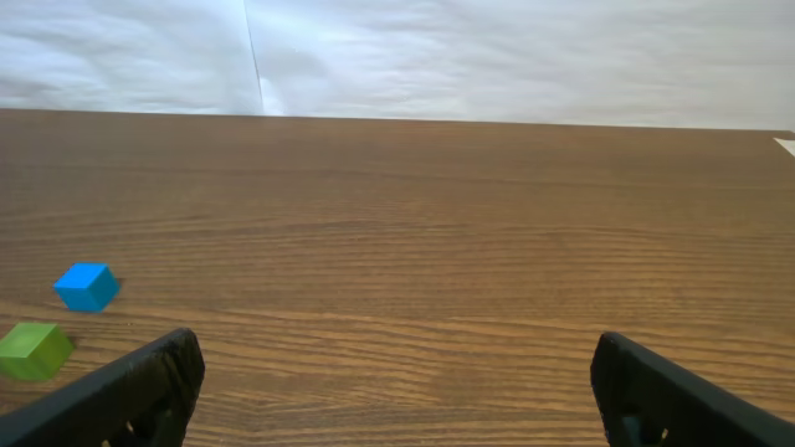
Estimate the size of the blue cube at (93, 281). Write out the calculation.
Actual size ≈ 4.1 cm
Opposite edges: (68, 307), (108, 267)
Size in the image = √((108 - 68)² + (307 - 267)²) = 57 px
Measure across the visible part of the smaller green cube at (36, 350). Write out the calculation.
Actual size ≈ 3.6 cm
Opposite edges: (36, 323), (36, 379)
Size in the image = 379 - 323 = 56 px
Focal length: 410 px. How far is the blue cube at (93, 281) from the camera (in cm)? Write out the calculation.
Distance = focal length · actual size / size in the image = 410 · 4.1 / 57 = 29.5 cm
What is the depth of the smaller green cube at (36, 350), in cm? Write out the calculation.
Distance = focal length · actual size / size in the image = 410 · 3.6 / 56 = 26.4 cm
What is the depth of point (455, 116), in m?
0.613
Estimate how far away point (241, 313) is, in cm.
31.4
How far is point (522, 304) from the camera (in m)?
0.325
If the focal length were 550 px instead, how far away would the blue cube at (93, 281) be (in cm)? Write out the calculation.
Distance = focal length · actual size / size in the image = 550 · 4.1 / 57 = 39.6 cm
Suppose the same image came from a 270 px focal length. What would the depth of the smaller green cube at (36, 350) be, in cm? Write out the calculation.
Distance = focal length · actual size / size in the image = 270 · 3.6 / 56 = 17.4 cm
